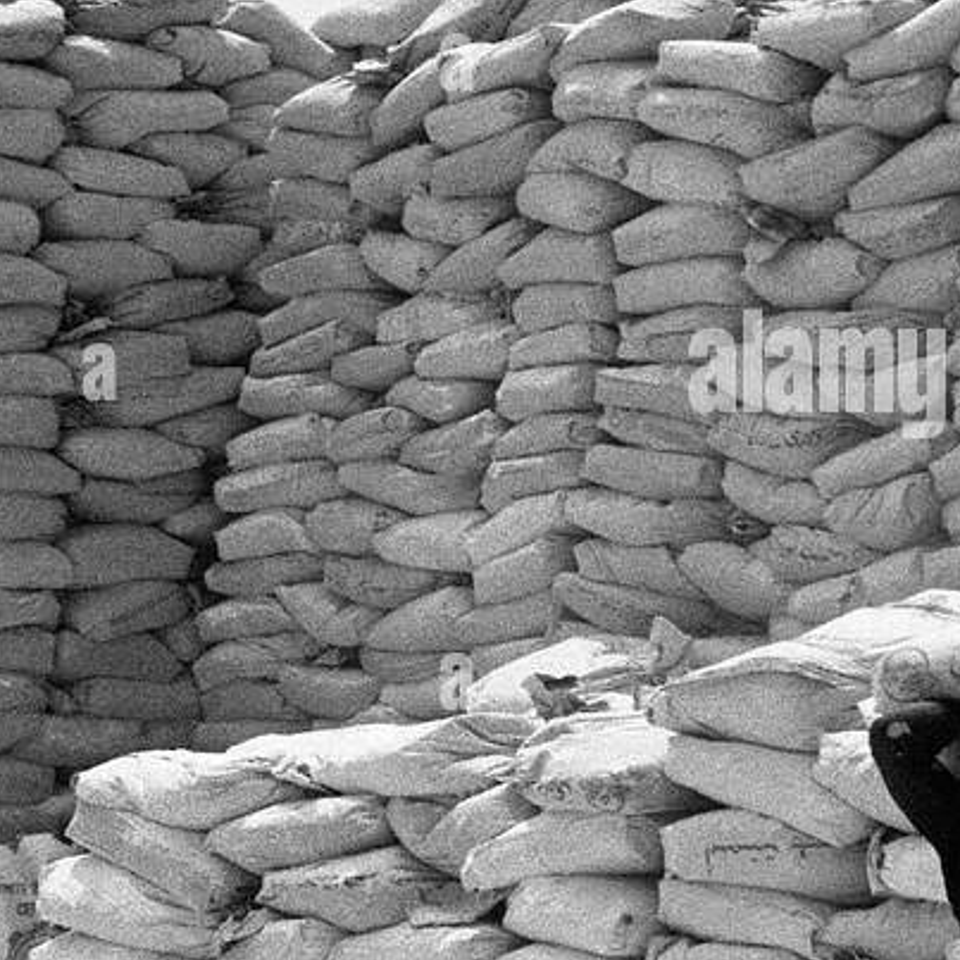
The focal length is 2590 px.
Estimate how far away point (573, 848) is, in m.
4.469
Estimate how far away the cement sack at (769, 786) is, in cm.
414.8
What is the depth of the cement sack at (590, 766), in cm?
444.5
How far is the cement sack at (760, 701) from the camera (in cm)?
415.6
